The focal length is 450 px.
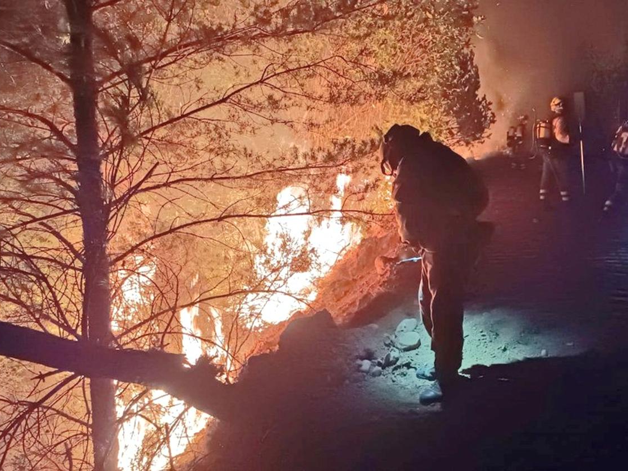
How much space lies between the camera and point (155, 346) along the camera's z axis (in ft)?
19.5

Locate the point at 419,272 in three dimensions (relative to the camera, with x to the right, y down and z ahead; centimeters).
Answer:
(184, 65, 787)

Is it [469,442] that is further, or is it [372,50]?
[372,50]

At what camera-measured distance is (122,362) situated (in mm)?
4704

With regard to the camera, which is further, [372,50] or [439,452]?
[372,50]

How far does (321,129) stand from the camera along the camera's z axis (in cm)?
960

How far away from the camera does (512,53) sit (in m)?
7.17

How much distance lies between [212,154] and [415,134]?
12.2 ft

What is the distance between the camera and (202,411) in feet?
17.2

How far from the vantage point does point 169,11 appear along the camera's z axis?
18.6 feet

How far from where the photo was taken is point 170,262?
807 centimetres

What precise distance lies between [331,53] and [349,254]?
463 centimetres

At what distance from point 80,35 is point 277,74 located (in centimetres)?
260

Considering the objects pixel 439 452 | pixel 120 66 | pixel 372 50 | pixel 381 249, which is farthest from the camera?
pixel 381 249

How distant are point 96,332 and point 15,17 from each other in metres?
3.83

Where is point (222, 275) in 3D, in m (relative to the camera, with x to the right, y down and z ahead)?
(-2.17, 0.95, 10.66)

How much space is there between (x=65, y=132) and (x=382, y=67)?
561cm

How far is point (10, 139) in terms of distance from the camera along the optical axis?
5403 mm

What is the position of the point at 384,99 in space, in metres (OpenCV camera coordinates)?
(1.22, -2.35, 7.79)

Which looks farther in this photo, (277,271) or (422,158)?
(277,271)

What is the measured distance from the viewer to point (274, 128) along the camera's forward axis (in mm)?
11634

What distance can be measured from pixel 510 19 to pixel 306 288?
21.6 ft

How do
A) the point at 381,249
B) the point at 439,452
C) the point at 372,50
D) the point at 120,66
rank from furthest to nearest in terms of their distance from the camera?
the point at 381,249 → the point at 372,50 → the point at 120,66 → the point at 439,452
